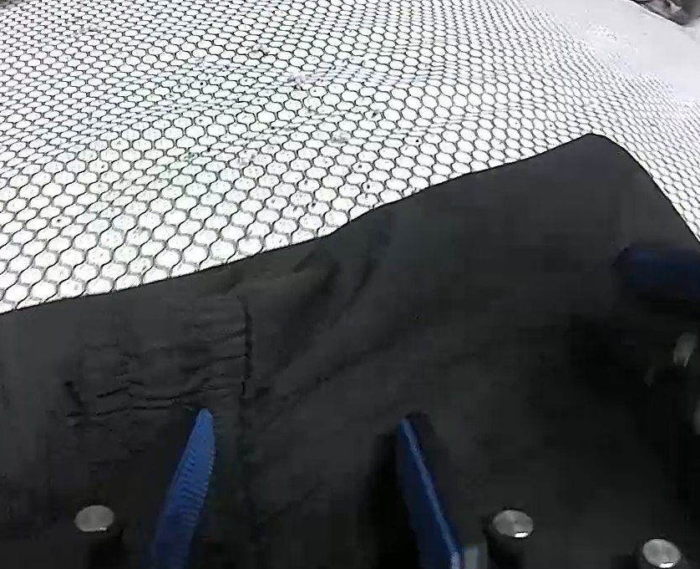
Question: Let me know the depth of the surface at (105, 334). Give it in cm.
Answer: 14.2 cm

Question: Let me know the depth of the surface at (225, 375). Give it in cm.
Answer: 14.0 cm

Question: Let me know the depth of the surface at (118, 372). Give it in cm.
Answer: 13.6 cm

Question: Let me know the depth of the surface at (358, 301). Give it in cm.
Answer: 16.0 cm

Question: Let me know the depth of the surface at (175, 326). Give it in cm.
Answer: 14.5 cm

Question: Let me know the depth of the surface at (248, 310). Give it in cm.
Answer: 15.0 cm

